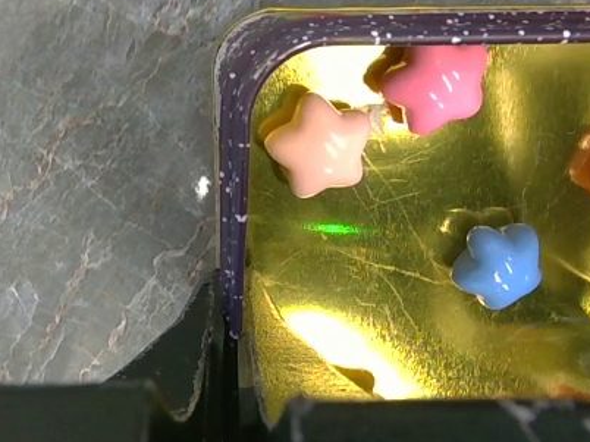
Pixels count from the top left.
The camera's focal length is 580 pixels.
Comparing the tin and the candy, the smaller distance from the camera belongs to the tin.
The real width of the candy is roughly 0.023 m.
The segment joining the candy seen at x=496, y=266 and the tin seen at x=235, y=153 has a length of 0.091 m.
